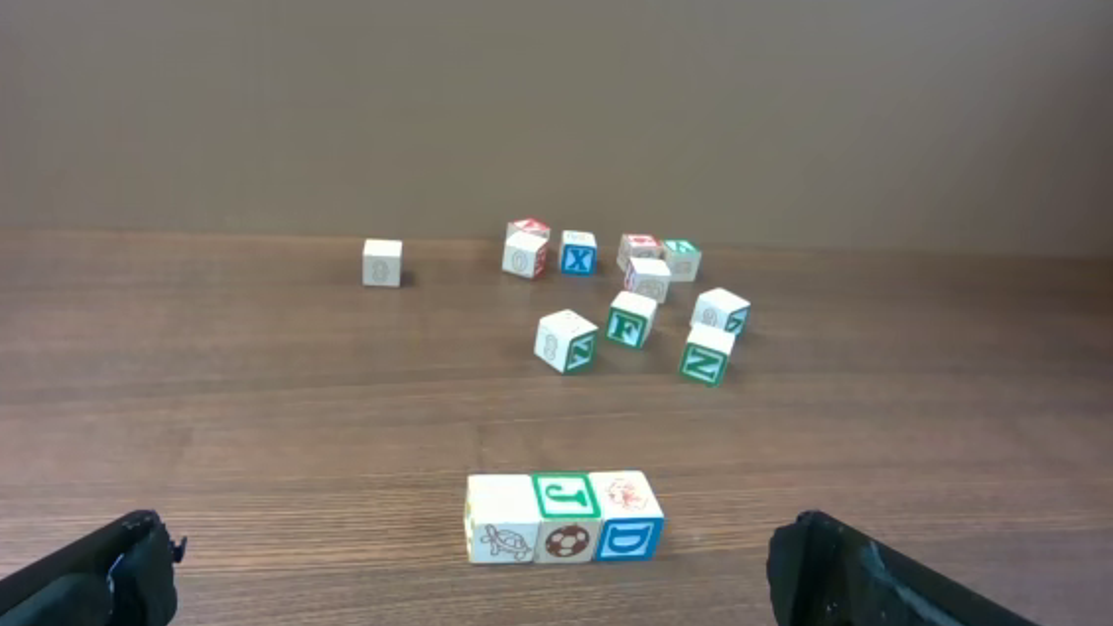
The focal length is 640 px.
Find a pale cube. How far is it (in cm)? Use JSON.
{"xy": [503, 510], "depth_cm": 29.9}
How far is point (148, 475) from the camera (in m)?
0.334
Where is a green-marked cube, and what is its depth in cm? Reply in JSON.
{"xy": [708, 349], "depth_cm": 44.8}
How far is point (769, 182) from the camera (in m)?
0.664
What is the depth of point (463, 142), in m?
0.598
